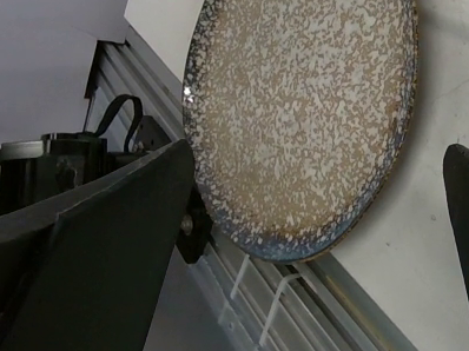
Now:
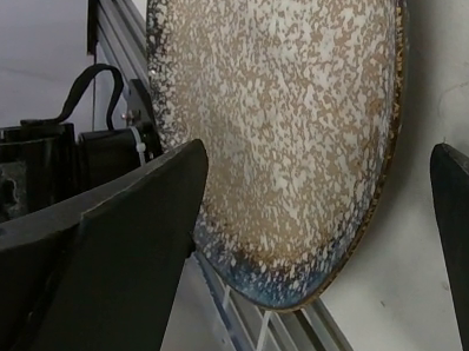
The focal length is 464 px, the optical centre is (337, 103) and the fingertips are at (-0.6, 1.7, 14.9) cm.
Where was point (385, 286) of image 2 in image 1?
[397, 226]
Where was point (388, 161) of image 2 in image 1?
[405, 133]
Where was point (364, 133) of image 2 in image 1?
[384, 125]
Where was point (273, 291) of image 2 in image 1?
[302, 249]
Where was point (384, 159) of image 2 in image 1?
[402, 132]
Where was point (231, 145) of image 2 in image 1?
[263, 153]
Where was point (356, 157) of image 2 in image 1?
[377, 141]
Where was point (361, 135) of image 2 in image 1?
[381, 127]
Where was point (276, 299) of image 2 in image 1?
[305, 253]
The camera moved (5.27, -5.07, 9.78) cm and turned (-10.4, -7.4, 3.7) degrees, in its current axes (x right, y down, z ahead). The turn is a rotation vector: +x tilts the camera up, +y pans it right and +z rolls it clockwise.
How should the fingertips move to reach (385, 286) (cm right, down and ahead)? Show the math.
Same point in image 1: (397, 226)
Lens distortion: small
Corrected for the turn = (397, 226) rotated by (10.4, 7.4, -3.7) degrees = (462, 135)
Parallax in y = 135 - 286 = -151 px
Pixels from centre = 135 - 103 = 32 px
Depth = (focal length × move down - pixels from centre × move ahead) / parallax = (464 × (-5.07) - 32 × 9.78) / (-151) = (-2352.48 - 312.96) / (-151) = -2665.44 / (-151) = 17.7 cm
Right of the camera = (x - centre x) × depth / focal length = (385 - 337) × 17.7 / 464 = 1.8 cm
Down from the camera = (y - centre y) × depth / focal length = (286 - 103) × 17.7 / 464 = 7.0 cm
From the fingertips = (right, down, depth) - fingertips = (1.8, 7.0, 17.7) - (-0.6, 1.7, 14.9) = (2.4, 5.3, 2.8) cm
If I closed now, would that point be between the fingertips? no
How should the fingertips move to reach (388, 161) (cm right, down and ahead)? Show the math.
Same point in image 1: (405, 133)
Lens distortion: small
Corrected for the turn = (405, 133) rotated by (10.4, 7.4, -3.7) degrees = (468, 41)
Parallax in y = 41 - 161 = -120 px
Pixels from centre = 41 - 103 = -62 px
Depth = (focal length × move down - pixels from centre × move ahead) / parallax = (464 × (-5.07) - (-62) × 9.78) / (-120) = (-2352.48 - (-606.36)) / (-120) = -1746.12 / (-120) = 14.6 cm
Right of the camera = (x - centre x) × depth / focal length = (388 - 337) × 14.6 / 464 = 1.6 cm
Down from the camera = (y - centre y) × depth / focal length = (161 - 103) × 14.6 / 464 = 1.8 cm
From the fingertips = (right, down, depth) - fingertips = (1.6, 1.8, 14.6) - (-0.6, 1.7, 14.9) = (2.2, 0.1, -0.3) cm
If I closed now, would that point be between the fingertips? maybe
